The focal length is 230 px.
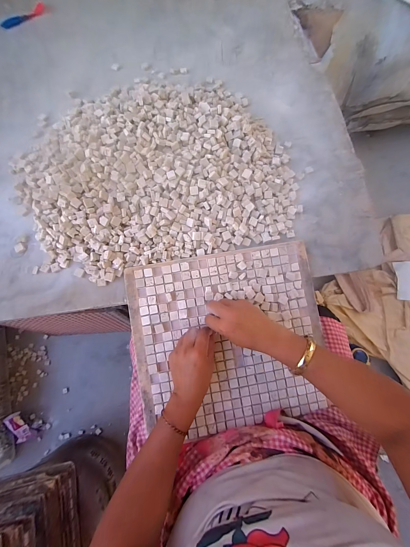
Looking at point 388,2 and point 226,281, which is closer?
point 226,281

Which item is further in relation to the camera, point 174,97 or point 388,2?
point 388,2

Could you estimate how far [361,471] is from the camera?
0.38 m

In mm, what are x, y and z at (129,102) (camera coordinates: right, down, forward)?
(-158, -359, 491)

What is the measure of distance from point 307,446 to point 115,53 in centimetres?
94.6

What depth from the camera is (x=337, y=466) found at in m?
0.35

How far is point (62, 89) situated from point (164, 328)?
0.63 metres

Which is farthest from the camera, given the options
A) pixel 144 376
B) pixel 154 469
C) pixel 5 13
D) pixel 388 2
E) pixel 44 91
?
pixel 388 2

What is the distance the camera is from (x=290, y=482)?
295 mm

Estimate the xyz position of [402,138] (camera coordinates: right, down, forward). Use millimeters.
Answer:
(965, -660, 1146)

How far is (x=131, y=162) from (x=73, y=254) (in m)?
0.21

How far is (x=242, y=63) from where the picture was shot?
1.979 ft

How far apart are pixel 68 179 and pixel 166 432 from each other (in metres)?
0.47

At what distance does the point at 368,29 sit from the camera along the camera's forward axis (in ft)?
2.42

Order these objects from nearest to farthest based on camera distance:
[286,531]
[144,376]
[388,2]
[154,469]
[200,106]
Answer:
[286,531] < [154,469] < [144,376] < [200,106] < [388,2]

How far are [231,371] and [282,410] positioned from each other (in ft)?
0.37

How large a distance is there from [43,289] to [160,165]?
333 millimetres

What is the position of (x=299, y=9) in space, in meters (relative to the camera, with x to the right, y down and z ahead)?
(0.276, -0.777, 0.688)

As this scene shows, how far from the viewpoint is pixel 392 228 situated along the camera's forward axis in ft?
3.29

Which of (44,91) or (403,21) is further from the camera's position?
(403,21)

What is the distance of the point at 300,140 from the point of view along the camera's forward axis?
0.53 meters

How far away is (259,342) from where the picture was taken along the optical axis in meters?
0.36

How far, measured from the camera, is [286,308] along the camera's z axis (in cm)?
44.0
